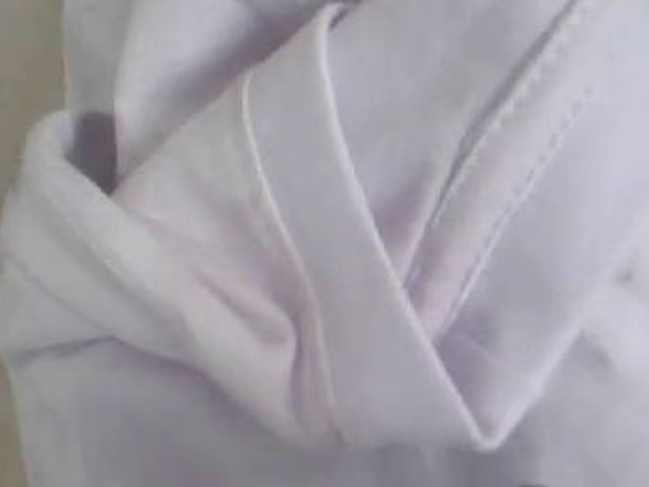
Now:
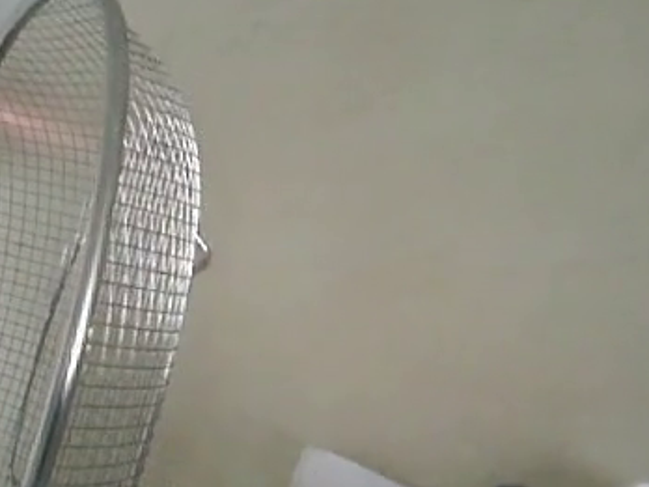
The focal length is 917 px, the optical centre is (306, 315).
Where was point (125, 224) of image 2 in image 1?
out of view
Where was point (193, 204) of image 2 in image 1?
out of view
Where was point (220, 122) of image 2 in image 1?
out of view
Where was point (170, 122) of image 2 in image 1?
out of view
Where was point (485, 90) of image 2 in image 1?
out of view
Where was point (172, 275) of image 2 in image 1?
out of view
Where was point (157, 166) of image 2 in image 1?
out of view
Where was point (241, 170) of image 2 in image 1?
out of view
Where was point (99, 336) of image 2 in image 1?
out of view
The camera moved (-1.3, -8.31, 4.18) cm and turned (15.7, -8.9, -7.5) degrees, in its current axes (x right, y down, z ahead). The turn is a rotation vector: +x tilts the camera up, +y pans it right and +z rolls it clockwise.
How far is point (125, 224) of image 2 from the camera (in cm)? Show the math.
In image 1: out of view, so can't triangulate
Estimated depth ~ 30.4 cm
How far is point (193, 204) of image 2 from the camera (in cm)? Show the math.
In image 1: out of view, so can't triangulate
Estimated depth ~ 35.3 cm
